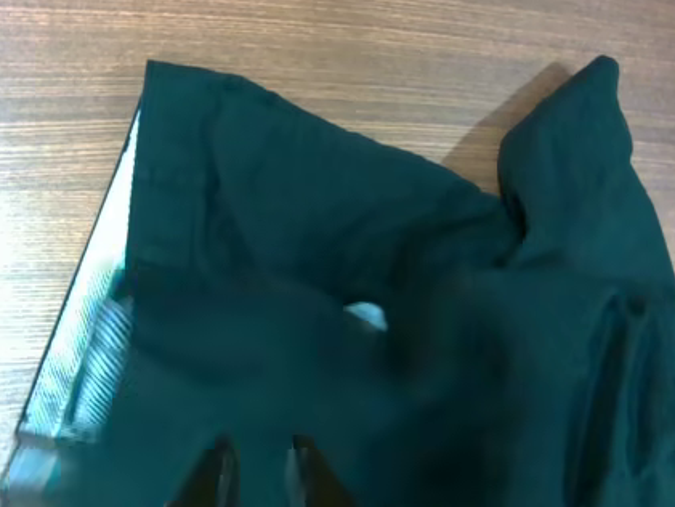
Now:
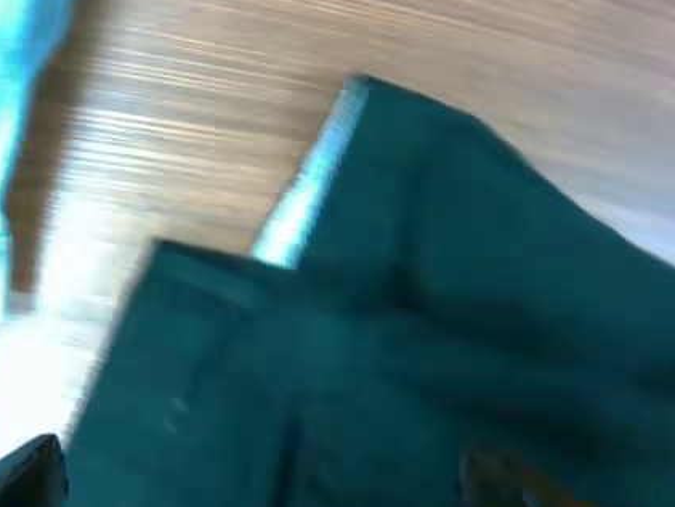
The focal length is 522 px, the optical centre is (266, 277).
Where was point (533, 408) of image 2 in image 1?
[344, 277]
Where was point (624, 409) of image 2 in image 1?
[412, 265]
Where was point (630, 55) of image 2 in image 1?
[349, 17]
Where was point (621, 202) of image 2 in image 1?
[372, 119]
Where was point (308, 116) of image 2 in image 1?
[126, 100]
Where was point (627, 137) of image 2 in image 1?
[363, 73]
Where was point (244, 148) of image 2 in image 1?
[80, 131]
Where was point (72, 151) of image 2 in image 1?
out of view
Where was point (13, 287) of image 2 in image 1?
out of view
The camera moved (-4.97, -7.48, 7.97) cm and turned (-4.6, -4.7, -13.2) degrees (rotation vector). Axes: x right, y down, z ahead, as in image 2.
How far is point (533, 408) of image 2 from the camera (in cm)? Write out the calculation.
Match in image 1: (344, 277)
Lens distortion: small
Corrected for the turn = (344, 277) rotated by (4.6, 4.7, 13.2) degrees = (391, 258)
Parallax in y = 258 - 408 = -150 px
Pixels from centre = 258 - 277 = -19 px
Depth = (focal length * move down - pixels from centre * move ahead) / parallax = (522 * (-7.48) - (-19) * 7.97) / (-150) = (-3904.56 - (-151.43)) / (-150) = -3753.13 / (-150) = 25.0 cm
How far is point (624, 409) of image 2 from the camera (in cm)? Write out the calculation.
Match in image 1: (412, 265)
Lens distortion: small
Corrected for the turn = (412, 265) rotated by (4.6, 4.7, 13.2) degrees = (463, 262)
Parallax in x = 463 - 624 = -161 px
Pixels from centre = 463 - 266 = 197 px
Depth = (focal length * move right - pixels from centre * move ahead) / parallax = (522 * (-4.97) - 197 * 7.97) / (-161) = (-2594.34 - 1570.09) / (-161) = -4164.43 / (-161) = 25.9 cm
